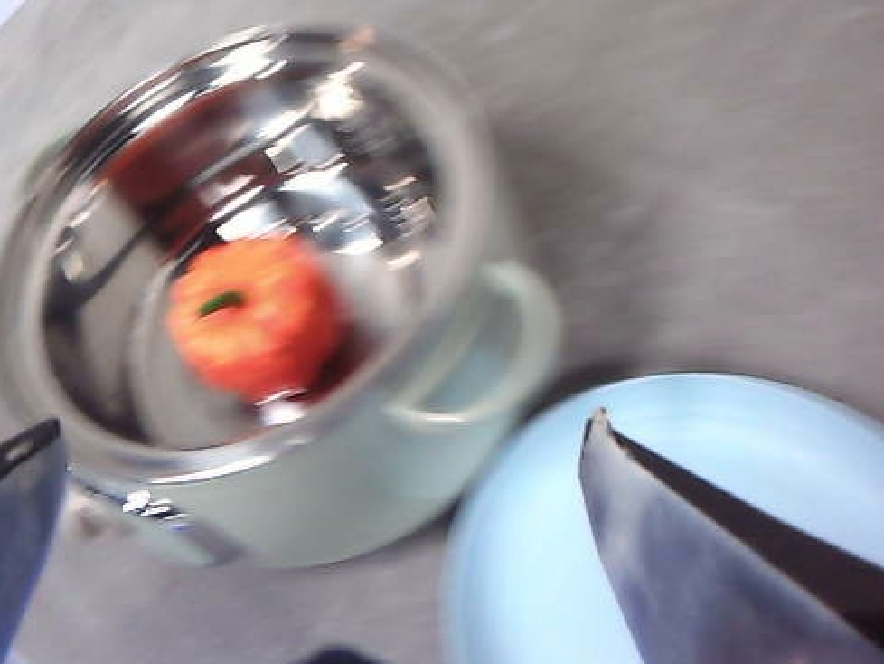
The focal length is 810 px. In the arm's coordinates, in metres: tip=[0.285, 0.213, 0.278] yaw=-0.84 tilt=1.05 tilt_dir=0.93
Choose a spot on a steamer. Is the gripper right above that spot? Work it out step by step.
Steamer: at (277, 505)
Going straight down, the gripper lands: below the picture
Offset right in the picture: about -0.073 m
Offset up in the picture: about 0.060 m
Picture right, in the arm's axes = (cos(yaw), sin(yaw)) = (cos(-0.84), sin(-0.84)) = (0.667, -0.745)
Picture up, in the arm's axes = (-sin(yaw), cos(yaw)) = (0.745, 0.667)
Move = offset right * picture right + offset up * picture up = -0.073 * (0.667, -0.745) + 0.060 * (0.745, 0.667) = (-0.004, 0.094) m
Target = tip + move = (0.285, 0.213) + (-0.004, 0.094) = (0.281, 0.307) m
Length of the move = sqrt((-0.004)^2 + 0.094^2) = 0.094 m
Lined up (within 0.02 m)? 0.094 >= 0.02, so no
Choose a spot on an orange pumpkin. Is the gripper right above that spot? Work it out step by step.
Orange pumpkin: at (259, 313)
Going straight down, the gripper lands: below the picture
Offset right in the picture: about -0.083 m
Offset up in the picture: about 0.147 m
Picture right, in the arm's axes = (cos(yaw), sin(yaw)) = (cos(-0.84), sin(-0.84)) = (0.667, -0.745)
Picture up, in the arm's axes = (-sin(yaw), cos(yaw)) = (0.745, 0.667)
Move = offset right * picture right + offset up * picture up = -0.083 * (0.667, -0.745) + 0.147 * (0.745, 0.667) = (0.054, 0.160) m
Target = tip + move = (0.285, 0.213) + (0.054, 0.160) = (0.339, 0.373) m
Length of the move = sqrt(0.054^2 + 0.160^2) = 0.169 m
Lined up (within 0.02 m)? 0.169 >= 0.02, so no
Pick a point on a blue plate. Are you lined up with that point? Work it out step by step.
Blue plate: at (583, 578)
Going straight down, the gripper lands: below the picture
Offset right in the picture: about 0.033 m
Offset up in the picture: about 0.053 m
Picture right, in the arm's axes = (cos(yaw), sin(yaw)) = (cos(-0.84), sin(-0.84)) = (0.667, -0.745)
Picture up, in the arm's axes = (-sin(yaw), cos(yaw)) = (0.745, 0.667)
Move = offset right * picture right + offset up * picture up = 0.033 * (0.667, -0.745) + 0.053 * (0.745, 0.667) = (0.061, 0.011) m
Target = tip + move = (0.285, 0.213) + (0.061, 0.011) = (0.346, 0.224) m
Length of the move = sqrt(0.061^2 + 0.011^2) = 0.062 m
Lined up (within 0.02 m)? 0.062 >= 0.02, so no
